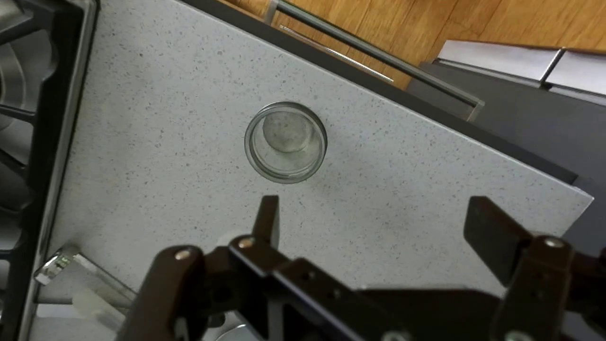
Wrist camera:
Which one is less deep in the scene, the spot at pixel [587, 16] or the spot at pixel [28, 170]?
The spot at pixel [28, 170]
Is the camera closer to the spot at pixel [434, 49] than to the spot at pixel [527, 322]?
No
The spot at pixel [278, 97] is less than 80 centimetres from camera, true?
Yes
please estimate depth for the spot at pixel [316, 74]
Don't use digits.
Forty centimetres
